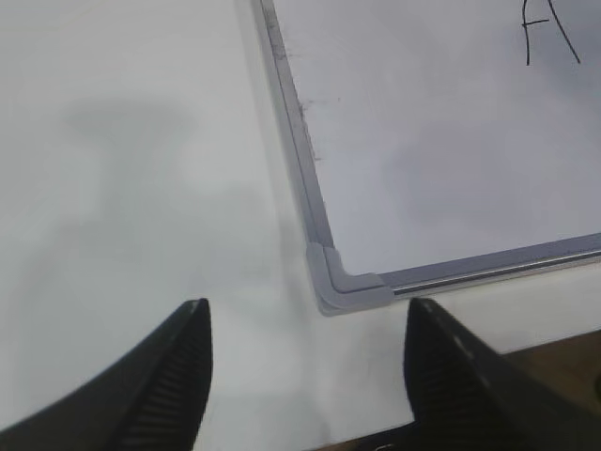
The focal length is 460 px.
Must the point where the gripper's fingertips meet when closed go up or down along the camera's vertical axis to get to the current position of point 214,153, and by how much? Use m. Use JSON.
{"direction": "up", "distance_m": 0.074}

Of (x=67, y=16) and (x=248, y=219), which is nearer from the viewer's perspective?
(x=248, y=219)

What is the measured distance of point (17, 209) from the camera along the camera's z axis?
1.067ft

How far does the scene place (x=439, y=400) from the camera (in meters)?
0.095

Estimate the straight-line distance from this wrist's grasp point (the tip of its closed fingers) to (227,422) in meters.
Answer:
0.184

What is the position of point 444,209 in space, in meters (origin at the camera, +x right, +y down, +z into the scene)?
(0.104, -0.001, 0.333)

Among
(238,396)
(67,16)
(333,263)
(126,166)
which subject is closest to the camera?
(238,396)

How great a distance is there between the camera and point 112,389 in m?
0.077

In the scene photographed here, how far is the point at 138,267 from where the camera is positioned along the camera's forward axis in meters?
0.311

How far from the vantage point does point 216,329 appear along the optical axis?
0.295 meters

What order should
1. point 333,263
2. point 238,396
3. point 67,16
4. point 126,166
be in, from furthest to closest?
1. point 67,16
2. point 126,166
3. point 333,263
4. point 238,396

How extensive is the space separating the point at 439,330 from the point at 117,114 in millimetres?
330

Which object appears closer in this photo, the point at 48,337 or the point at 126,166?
the point at 48,337

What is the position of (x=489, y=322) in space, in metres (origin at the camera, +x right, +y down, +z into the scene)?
(0.124, 0.074, 0.304)

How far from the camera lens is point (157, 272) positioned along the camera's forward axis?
30.9 centimetres

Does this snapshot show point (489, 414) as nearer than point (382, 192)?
Yes

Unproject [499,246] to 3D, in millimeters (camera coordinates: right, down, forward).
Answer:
(138, 25, 322)

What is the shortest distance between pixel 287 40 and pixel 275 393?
27.9 centimetres

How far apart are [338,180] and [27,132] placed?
238 mm

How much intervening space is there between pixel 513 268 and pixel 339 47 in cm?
22.3

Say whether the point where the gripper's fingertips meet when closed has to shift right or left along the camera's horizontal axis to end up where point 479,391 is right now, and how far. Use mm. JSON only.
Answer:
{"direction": "right", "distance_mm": 27}

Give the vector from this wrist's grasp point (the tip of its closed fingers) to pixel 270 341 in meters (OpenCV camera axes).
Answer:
(-0.021, 0.051, 0.172)

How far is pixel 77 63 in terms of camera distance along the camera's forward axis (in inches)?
15.01

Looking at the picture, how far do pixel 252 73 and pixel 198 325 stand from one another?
1.017 feet

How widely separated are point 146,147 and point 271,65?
12.2cm

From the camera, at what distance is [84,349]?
288 millimetres

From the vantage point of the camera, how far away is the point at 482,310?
0.307 meters
